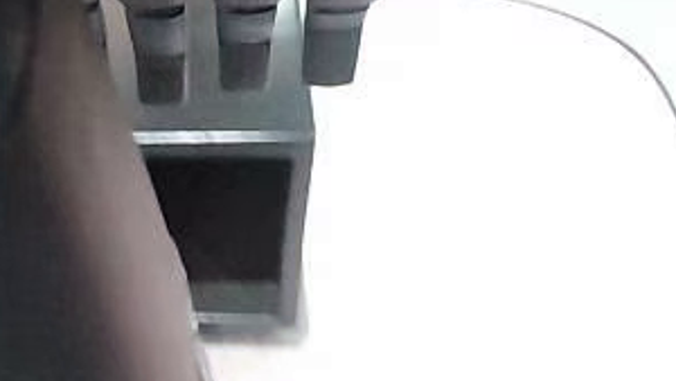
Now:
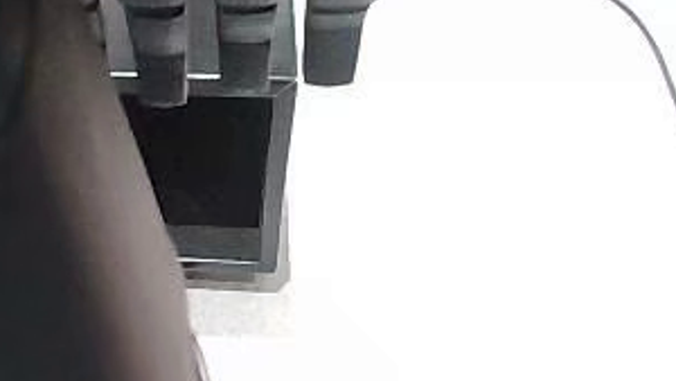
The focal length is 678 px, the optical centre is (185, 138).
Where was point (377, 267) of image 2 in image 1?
[398, 318]
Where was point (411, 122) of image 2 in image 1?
[422, 168]
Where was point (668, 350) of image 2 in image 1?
out of view
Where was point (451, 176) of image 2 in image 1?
[467, 222]
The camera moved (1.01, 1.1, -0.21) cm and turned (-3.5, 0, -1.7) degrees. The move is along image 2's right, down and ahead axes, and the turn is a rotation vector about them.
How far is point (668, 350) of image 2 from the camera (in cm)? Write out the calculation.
In image 1: out of view, so can't triangulate
Depth by eye ≈ 52.3 cm
